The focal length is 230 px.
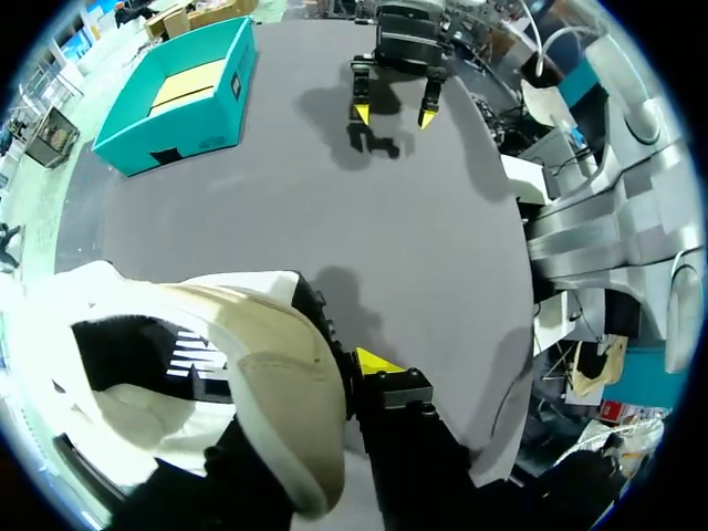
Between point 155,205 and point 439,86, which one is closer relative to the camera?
point 439,86

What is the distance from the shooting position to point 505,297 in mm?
405

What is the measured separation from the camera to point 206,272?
1.107 ft

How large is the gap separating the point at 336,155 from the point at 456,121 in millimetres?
335

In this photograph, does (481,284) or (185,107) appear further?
(481,284)

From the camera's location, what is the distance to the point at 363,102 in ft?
0.911

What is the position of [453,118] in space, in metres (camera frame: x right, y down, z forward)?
(0.265, -0.360, 0.453)

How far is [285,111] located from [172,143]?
0.238 metres

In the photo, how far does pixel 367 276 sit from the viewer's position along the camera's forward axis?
1.226 ft

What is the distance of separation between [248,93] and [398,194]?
410 mm

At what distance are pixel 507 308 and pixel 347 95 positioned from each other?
574 mm

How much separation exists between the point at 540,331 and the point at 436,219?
734 mm

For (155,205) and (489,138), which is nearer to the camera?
(155,205)

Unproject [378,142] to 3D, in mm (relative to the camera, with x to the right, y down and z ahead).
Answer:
(65, -240, 412)

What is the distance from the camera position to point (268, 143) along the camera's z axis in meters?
0.381

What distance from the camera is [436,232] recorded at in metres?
0.401

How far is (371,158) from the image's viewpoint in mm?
404

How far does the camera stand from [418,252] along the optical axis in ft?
1.282

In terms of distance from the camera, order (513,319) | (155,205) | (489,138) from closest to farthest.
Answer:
(155,205) → (513,319) → (489,138)

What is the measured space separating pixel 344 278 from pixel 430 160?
0.296m

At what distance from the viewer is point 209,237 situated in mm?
345

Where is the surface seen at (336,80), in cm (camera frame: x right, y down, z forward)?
(-2.1, -43.4, 42.6)

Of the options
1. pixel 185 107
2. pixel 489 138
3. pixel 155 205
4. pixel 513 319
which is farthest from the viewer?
pixel 489 138
